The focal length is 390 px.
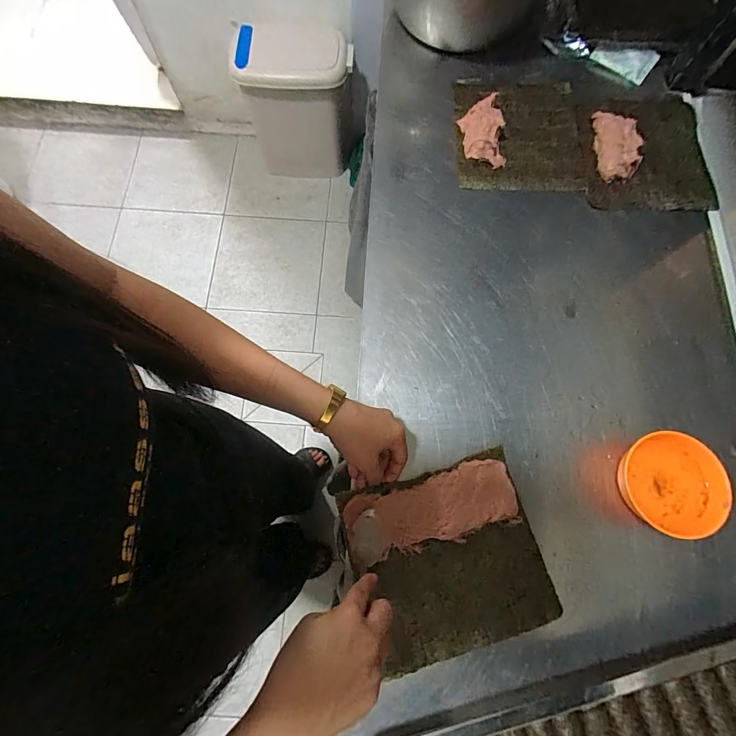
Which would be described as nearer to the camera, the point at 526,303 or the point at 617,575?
the point at 617,575

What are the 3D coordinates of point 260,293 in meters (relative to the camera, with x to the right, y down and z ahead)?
(-0.400, -0.279, 1.443)

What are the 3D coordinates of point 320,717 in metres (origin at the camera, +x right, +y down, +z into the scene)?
(-0.031, 0.234, 0.259)

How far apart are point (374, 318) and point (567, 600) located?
1.249 ft

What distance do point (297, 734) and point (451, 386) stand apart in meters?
0.35

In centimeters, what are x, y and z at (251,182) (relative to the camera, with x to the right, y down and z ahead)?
(-45.6, -72.8, 151.6)

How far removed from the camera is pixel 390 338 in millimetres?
489

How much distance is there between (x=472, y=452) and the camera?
1.456 feet

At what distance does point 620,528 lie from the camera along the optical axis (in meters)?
0.43

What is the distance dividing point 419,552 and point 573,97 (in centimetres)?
68.6

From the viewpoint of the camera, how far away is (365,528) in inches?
16.16

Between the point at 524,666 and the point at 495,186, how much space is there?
0.59 metres

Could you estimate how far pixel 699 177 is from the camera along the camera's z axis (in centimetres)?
54.2

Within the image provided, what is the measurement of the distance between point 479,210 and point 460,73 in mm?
259

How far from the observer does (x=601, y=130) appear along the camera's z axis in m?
0.56

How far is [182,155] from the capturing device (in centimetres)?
154.7

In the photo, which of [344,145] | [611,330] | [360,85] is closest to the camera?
[611,330]

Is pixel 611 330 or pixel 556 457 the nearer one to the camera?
pixel 556 457

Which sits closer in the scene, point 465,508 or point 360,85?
point 465,508

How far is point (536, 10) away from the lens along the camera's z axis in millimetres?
540

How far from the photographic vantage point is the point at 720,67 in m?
0.56

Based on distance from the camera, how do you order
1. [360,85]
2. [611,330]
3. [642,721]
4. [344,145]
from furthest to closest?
[344,145], [360,85], [611,330], [642,721]

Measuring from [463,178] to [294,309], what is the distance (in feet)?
3.04
